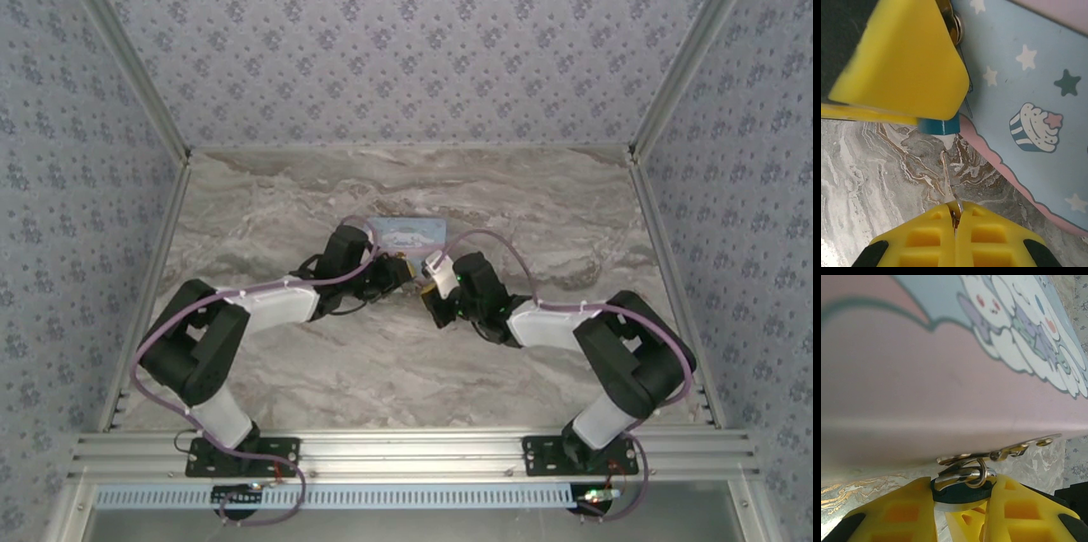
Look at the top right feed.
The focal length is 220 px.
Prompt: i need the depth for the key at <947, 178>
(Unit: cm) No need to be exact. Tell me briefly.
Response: Measured from the camera, the key at <947, 178> is 15 cm away.

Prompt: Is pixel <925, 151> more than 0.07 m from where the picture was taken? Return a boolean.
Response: True

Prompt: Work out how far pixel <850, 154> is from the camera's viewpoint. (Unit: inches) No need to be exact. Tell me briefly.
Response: Pixel <850, 154> has a depth from the camera of 7 in.

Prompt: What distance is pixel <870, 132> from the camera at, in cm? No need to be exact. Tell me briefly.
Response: Measured from the camera, pixel <870, 132> is 17 cm away.

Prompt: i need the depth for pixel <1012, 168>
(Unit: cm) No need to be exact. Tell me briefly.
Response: The depth of pixel <1012, 168> is 9 cm.

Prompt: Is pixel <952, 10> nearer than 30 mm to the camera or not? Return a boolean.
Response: False

